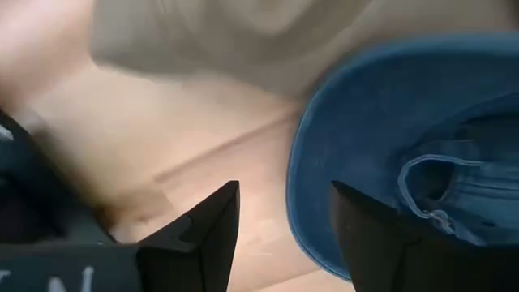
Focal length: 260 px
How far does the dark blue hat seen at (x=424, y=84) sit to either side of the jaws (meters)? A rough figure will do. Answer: 0.08m right
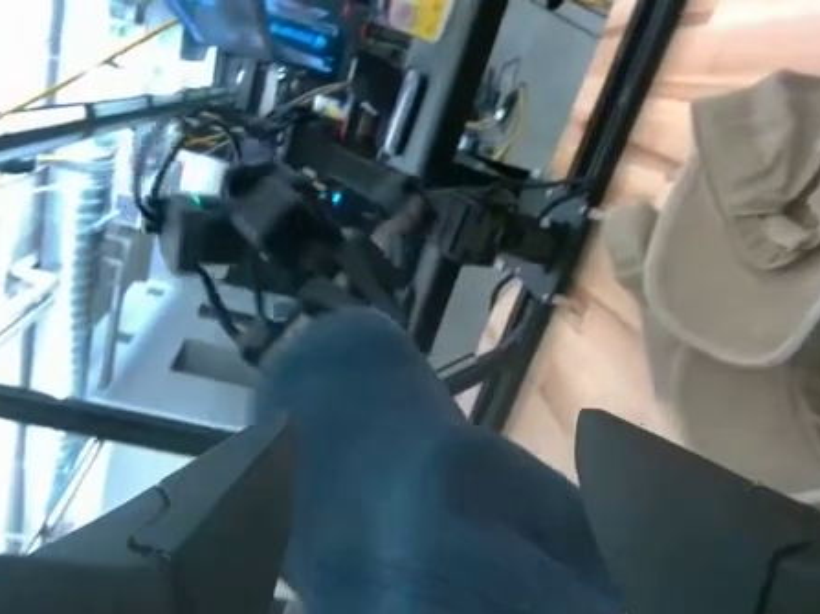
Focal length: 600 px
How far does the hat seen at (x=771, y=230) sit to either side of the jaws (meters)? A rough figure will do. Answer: 0.23m right
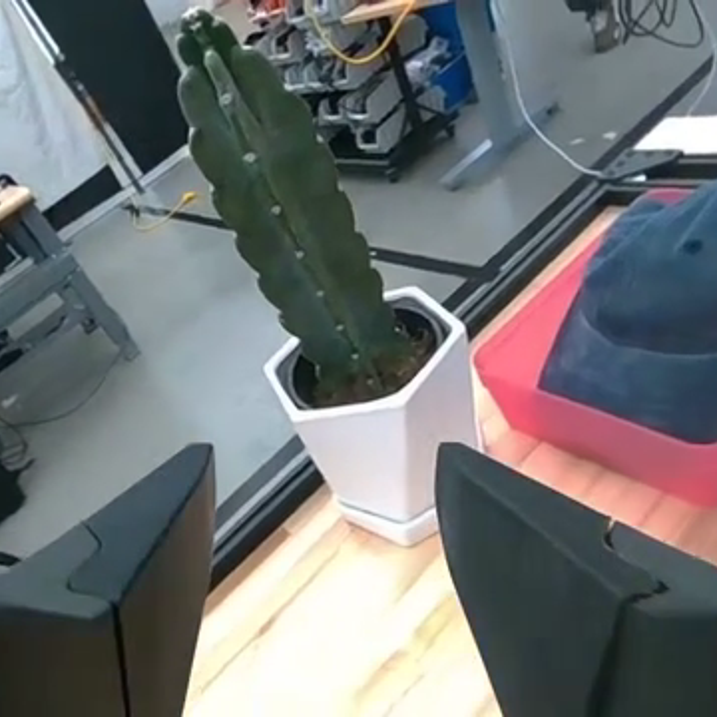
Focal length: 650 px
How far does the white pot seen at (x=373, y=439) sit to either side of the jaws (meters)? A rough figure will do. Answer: 0.06m right
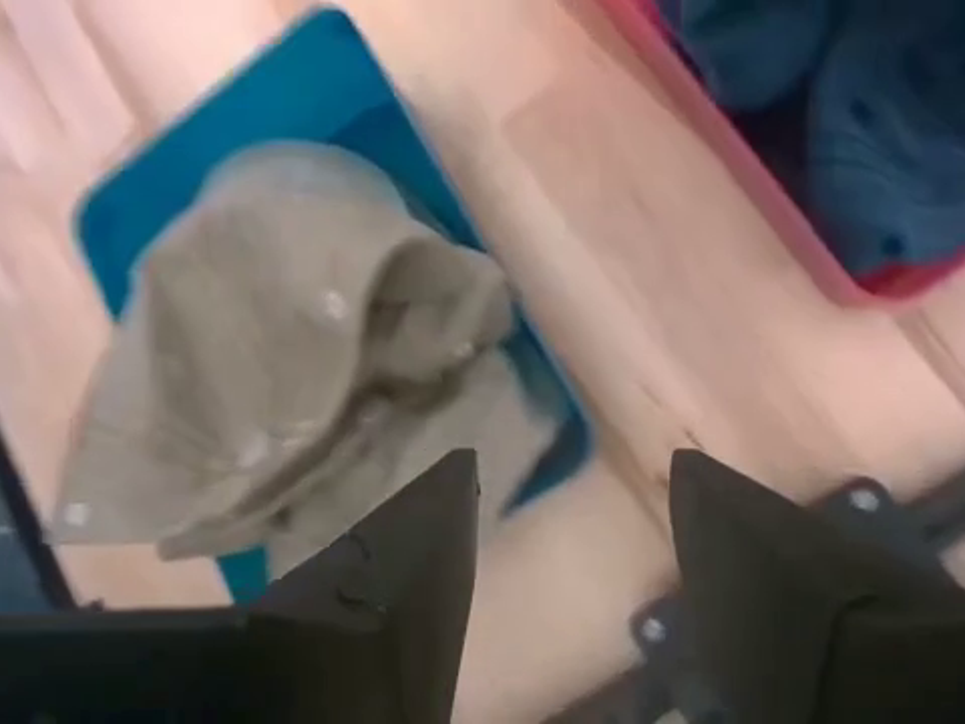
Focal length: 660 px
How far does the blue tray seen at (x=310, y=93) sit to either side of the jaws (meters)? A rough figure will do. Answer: 0.12m left
